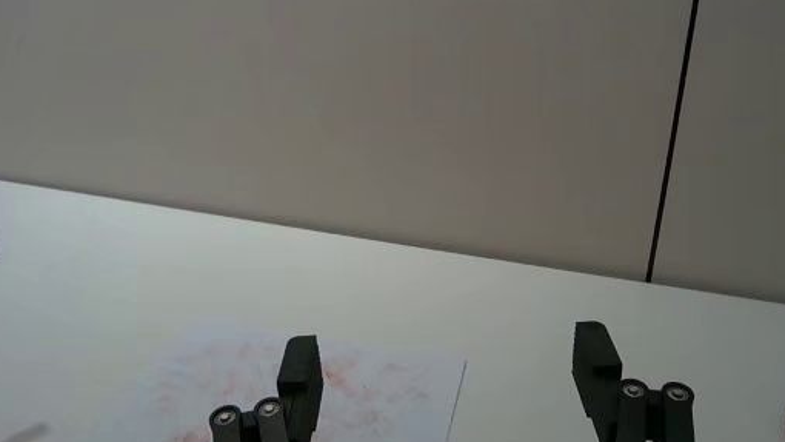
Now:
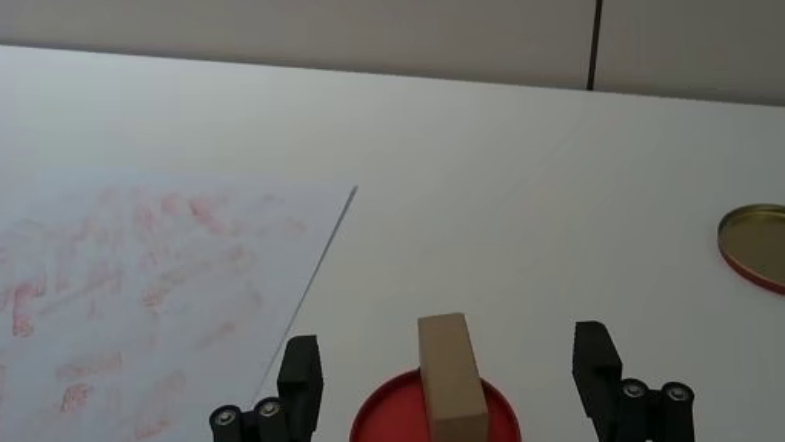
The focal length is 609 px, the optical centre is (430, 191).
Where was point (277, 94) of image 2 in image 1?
[378, 266]
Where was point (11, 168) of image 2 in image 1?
[153, 320]
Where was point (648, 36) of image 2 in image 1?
[702, 241]
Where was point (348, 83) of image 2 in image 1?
[439, 261]
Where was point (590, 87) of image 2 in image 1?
[648, 279]
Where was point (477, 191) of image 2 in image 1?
hidden
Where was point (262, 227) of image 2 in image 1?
[389, 393]
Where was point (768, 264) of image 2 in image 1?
out of view
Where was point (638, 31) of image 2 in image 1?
[693, 237]
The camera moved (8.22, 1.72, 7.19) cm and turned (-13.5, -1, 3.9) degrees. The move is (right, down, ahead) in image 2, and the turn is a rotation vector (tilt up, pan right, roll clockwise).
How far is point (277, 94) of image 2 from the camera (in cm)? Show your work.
In image 1: (378, 266)
Lens distortion: small
With the camera's turn undone = (378, 266) rotated by (13.5, 1, -3.9) degrees = (389, 125)
Disparity in x = 389 - 277 = 112 px
Pixels from centre = 389 - 430 = -41 px
Depth = (focal length * move right - pixels from centre * move ahead) / disparity = (609 * 8.22 - (-41) * 7.19) / 112 = (5005.98 - (-294.79)) / 112 = 5300.77 / 112 = 47.3 cm
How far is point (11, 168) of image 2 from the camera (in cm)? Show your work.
In image 1: (153, 320)
Lens distortion: small
With the camera's turn undone = (153, 320) rotated by (13.5, 1, -3.9) degrees = (177, 192)
Disparity in x = 177 - 11 = 166 px
Pixels from centre = 177 - 430 = -253 px
Depth = (focal length * move right - pixels from centre * move ahead) / disparity = (609 * 8.22 - (-253) * 7.19) / 166 = (5005.98 - (-1819.07)) / 166 = 6825.05 / 166 = 41.1 cm
